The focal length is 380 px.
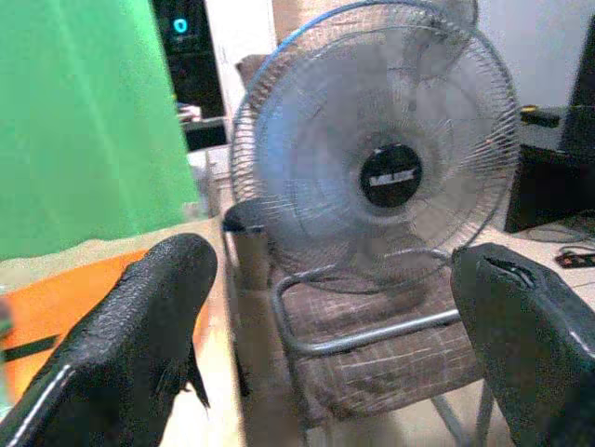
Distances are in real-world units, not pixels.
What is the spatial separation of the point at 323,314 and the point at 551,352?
594mm

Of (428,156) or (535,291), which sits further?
(428,156)

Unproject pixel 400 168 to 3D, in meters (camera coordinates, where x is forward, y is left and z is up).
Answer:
(0.491, -0.132, 0.073)

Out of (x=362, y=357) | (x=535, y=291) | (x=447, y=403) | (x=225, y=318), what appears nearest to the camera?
(x=535, y=291)

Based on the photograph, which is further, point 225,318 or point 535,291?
point 225,318

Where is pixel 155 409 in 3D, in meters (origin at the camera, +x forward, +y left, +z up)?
(0.068, 0.026, -0.034)

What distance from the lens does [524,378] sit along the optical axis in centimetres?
7.2

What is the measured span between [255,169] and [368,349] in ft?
1.064

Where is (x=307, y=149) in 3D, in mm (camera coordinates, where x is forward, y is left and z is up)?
(497, -11, 98)

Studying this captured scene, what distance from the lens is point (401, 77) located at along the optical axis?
1.534ft

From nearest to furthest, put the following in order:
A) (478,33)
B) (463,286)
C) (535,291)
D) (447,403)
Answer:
(535,291) < (463,286) < (478,33) < (447,403)

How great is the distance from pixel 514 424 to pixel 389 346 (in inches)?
21.12

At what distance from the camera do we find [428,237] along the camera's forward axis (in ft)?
2.008

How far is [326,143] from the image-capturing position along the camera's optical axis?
19.38 inches

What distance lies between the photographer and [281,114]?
1.577 feet

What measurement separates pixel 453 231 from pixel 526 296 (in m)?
0.574

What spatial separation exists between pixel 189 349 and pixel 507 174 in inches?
22.74

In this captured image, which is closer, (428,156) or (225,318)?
(225,318)

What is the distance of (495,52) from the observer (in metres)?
0.473

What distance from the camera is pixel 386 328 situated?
0.592 metres

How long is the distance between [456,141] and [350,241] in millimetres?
212

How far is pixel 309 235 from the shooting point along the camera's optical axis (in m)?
0.579

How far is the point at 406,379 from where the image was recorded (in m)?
0.570
